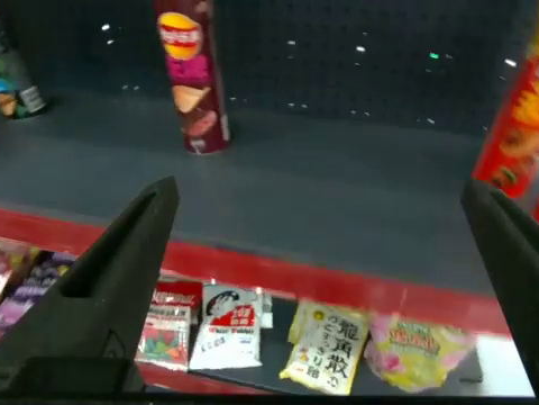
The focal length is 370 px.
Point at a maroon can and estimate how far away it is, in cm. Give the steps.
Location: (184, 56)
Opposite edges: (170, 78), (218, 72)
Size in pixels = √((218 - 170)² + (78 - 72)²) = 48 px
True size ≈ 5.6 cm
Depth = focal length · true size / size in pixels = 370 · 5.6 / 48 = 43.2 cm
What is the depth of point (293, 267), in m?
0.37
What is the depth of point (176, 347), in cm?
70.9
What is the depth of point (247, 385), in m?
0.69
